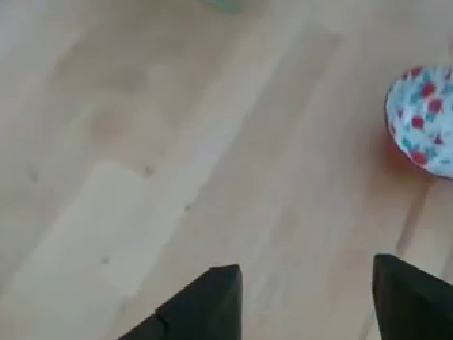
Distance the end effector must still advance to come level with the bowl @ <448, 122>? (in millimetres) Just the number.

339

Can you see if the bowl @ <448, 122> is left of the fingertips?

no

